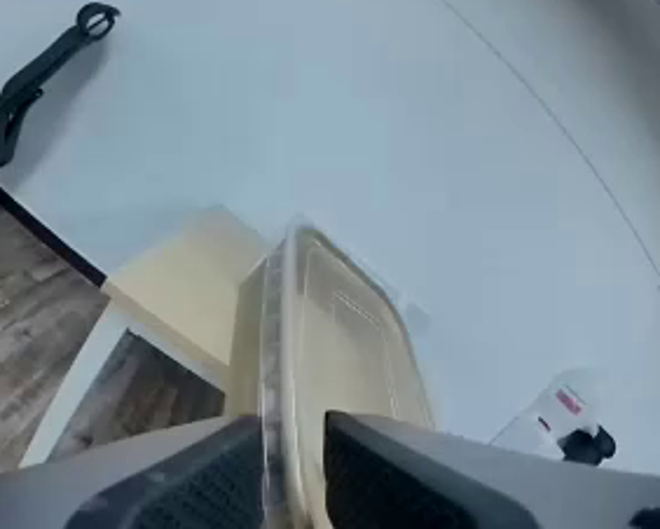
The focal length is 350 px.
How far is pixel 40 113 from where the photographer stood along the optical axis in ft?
4.445

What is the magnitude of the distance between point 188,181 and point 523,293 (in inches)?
76.65

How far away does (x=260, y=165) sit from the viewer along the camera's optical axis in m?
1.595

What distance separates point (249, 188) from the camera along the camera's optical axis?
162.0cm

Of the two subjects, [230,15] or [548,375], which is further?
[548,375]

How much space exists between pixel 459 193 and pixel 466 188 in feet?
0.150

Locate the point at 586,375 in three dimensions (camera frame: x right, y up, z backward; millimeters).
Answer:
(1742, -765, -2150)

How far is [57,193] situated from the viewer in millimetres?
1484

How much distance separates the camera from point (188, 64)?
1409 millimetres

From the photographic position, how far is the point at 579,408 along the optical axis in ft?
6.718

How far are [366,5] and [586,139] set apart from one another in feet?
4.758

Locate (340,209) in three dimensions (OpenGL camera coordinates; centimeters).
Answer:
(5.3, 26.5, -171.3)

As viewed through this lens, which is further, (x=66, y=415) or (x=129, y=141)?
(x=129, y=141)

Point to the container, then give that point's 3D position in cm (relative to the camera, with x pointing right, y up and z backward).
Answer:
(338,326), at (0.4, -3.0, -17.4)

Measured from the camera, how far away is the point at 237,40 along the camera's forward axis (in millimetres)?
1410

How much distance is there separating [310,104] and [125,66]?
89.5 centimetres

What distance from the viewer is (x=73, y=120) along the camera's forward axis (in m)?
1.397

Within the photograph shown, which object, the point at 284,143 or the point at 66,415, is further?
the point at 284,143
